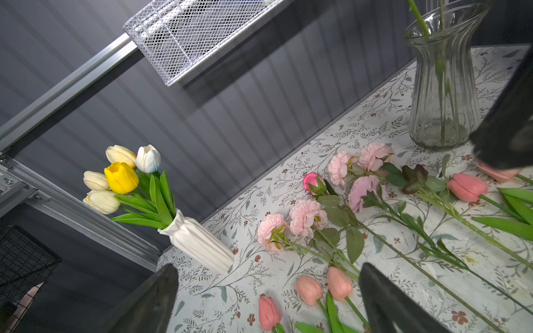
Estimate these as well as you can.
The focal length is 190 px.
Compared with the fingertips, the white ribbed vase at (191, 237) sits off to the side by 149 millimeters to the left.
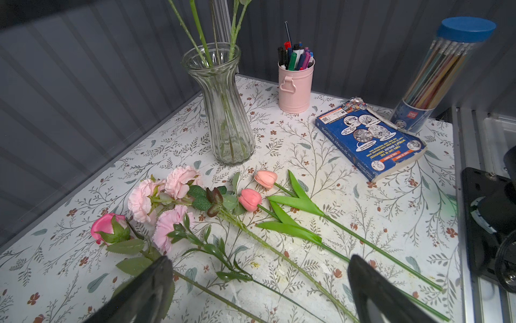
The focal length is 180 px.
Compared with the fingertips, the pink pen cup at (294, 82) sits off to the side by 92 millimeters to the right.
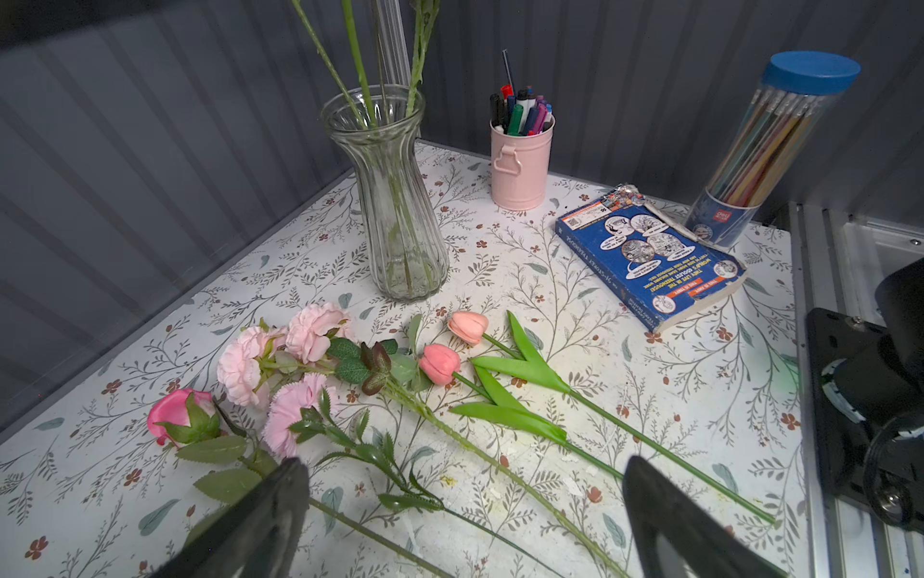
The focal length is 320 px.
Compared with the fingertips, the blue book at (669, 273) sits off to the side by 248 millimeters to the right.
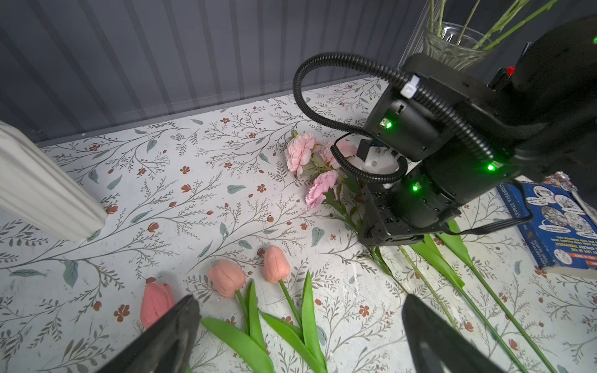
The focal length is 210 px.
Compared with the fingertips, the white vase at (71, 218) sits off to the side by 285 millimeters to the left.
